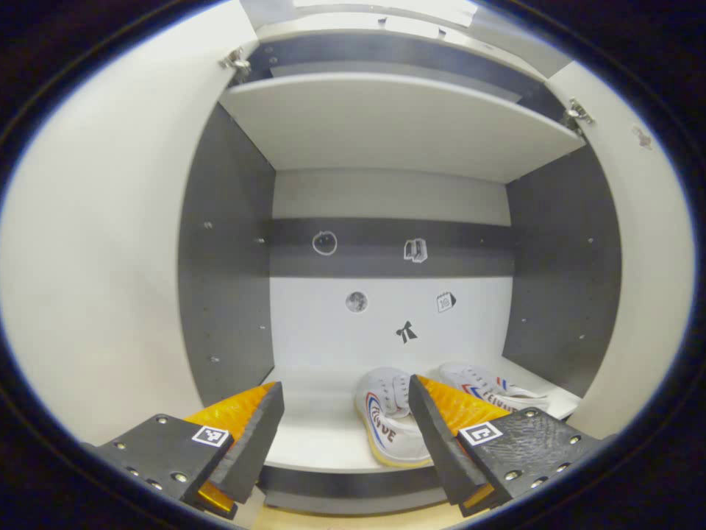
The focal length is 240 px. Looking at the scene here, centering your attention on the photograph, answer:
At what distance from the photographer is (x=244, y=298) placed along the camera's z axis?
1.026ft

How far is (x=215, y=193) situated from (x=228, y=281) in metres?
0.123

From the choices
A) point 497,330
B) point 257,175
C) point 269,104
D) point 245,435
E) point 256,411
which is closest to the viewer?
point 245,435

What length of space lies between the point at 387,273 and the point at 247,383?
0.323 m

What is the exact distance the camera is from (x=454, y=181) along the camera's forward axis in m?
0.434

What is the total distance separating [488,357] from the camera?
1.464 feet

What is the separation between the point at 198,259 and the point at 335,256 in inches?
10.25

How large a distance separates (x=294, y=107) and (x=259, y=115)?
51 mm

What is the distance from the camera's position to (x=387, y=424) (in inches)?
7.36

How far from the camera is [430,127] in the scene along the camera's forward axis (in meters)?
0.273

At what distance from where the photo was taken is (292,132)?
0.960 ft

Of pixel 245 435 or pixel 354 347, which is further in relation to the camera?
pixel 354 347

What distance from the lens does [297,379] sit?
15.47 inches

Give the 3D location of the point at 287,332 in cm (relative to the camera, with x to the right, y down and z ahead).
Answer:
(-12.7, 14.9, 43.0)

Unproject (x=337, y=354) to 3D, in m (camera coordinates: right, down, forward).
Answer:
(-0.029, 0.201, 0.435)

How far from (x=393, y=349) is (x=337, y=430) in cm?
23.0

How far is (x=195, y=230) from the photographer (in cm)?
18.8

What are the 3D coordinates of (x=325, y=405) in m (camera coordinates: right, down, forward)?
(-0.042, 0.251, 0.309)

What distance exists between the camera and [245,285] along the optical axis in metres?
0.319

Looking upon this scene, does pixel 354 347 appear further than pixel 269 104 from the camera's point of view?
Yes

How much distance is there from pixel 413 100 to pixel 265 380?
0.549 meters

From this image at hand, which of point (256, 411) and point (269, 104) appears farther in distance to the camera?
point (269, 104)

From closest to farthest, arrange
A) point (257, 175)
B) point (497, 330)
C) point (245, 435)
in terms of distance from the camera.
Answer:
point (245, 435) < point (257, 175) < point (497, 330)
